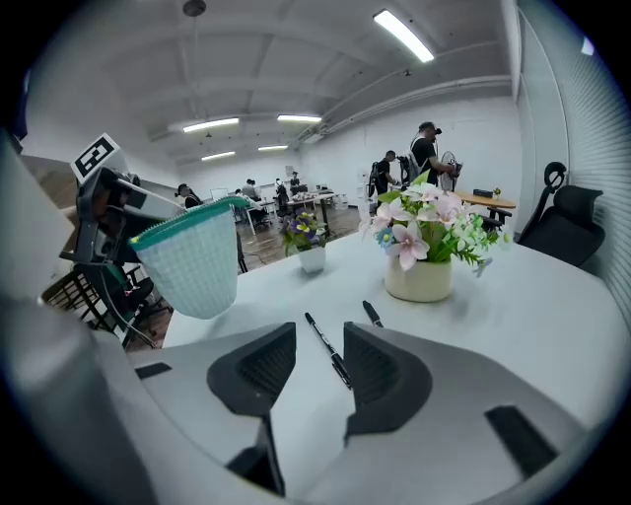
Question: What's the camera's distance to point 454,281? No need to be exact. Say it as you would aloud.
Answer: twenty-five centimetres

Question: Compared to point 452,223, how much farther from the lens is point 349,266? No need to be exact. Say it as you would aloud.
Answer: twenty-three centimetres

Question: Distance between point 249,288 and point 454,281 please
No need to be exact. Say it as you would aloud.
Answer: forty-seven centimetres

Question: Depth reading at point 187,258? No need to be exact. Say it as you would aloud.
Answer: fifteen centimetres

